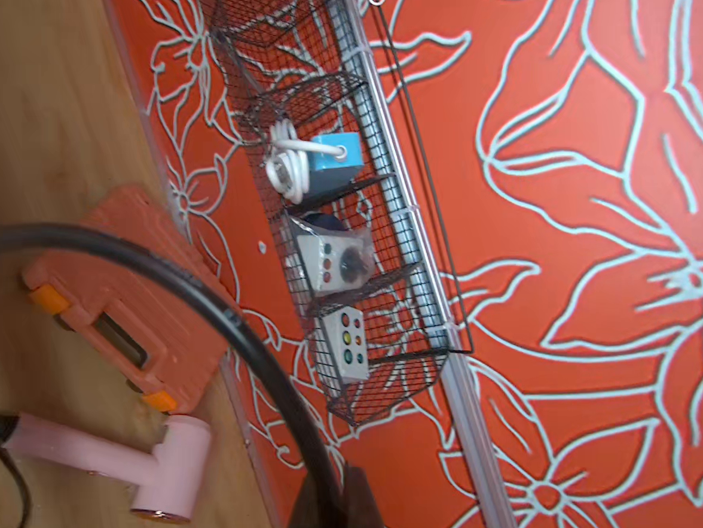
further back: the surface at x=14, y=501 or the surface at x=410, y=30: the surface at x=410, y=30
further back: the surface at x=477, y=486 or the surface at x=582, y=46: the surface at x=477, y=486
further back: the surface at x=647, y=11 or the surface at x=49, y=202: the surface at x=49, y=202
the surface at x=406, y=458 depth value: 54.6 centimeters
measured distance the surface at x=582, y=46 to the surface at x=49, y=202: 64.7 centimeters
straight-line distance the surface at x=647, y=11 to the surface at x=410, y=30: 22.2 centimeters
